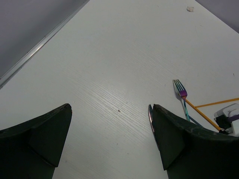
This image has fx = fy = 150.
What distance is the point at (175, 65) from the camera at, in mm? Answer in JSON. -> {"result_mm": 436}
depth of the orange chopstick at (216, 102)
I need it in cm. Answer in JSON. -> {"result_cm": 43.2}
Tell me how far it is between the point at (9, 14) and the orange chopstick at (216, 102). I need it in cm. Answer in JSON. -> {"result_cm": 57.0}
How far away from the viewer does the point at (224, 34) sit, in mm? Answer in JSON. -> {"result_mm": 510}
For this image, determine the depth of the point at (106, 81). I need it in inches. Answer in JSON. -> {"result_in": 15.0}
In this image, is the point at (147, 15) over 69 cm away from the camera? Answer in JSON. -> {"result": false}
